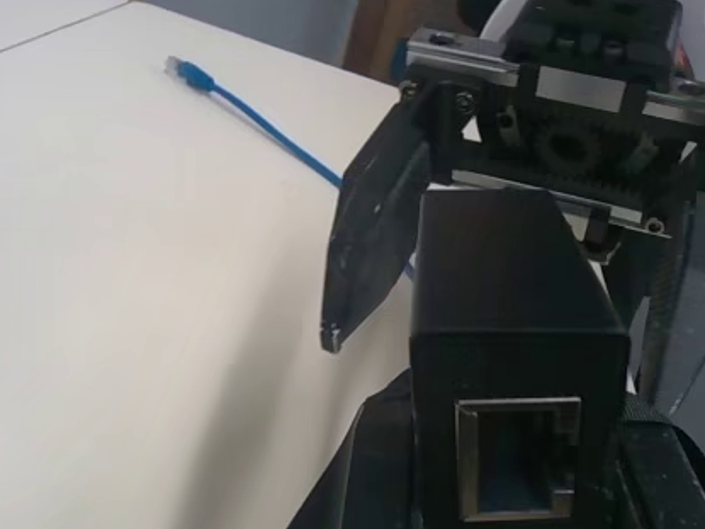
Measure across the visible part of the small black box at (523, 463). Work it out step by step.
True size: about 1.9 cm
Opposite edges: (418, 463), (609, 463)
Apparent size = 609 - 418 = 191 px
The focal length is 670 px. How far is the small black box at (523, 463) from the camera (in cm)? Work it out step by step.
Distance from the camera = focal length * true size / apparent size = 670 * 1.9 / 191 = 6.7 cm
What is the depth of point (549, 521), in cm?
7.0
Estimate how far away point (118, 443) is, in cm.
20.8
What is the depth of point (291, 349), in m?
0.268
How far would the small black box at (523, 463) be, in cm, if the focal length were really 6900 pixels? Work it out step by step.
Distance from the camera = focal length * true size / apparent size = 6900 * 1.9 / 191 = 68.6 cm
